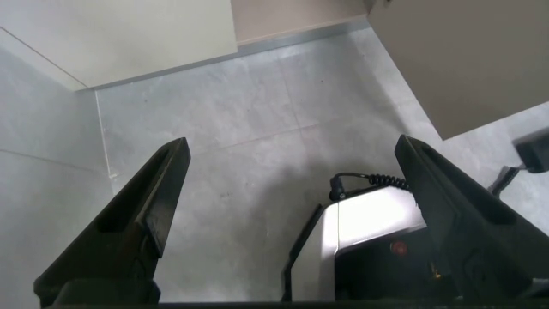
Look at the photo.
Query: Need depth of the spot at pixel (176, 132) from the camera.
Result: 82.6 centimeters.
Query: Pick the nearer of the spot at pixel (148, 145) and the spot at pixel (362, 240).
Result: The spot at pixel (362, 240).
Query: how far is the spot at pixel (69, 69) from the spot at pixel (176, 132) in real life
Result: 29.2 centimeters.
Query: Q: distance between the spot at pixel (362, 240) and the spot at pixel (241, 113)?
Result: 50.6 centimeters.
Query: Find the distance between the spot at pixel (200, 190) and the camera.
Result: 81.5 centimeters.
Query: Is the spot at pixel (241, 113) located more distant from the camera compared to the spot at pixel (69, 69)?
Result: Yes.
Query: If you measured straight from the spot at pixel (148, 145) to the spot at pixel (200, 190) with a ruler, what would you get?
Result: 20.2 centimeters.
